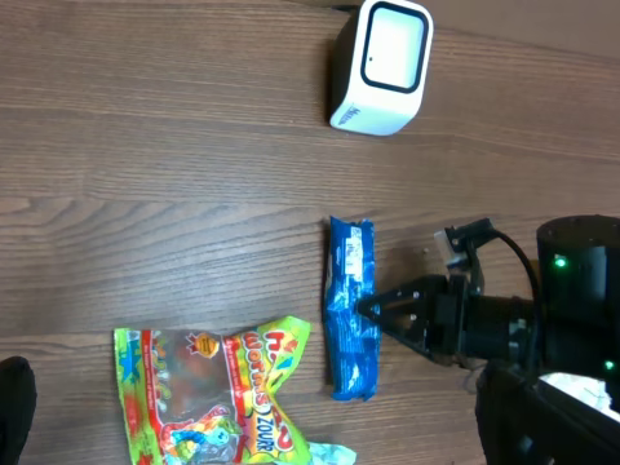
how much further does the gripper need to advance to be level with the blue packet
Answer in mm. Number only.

256

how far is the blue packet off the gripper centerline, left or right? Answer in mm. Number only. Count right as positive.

101

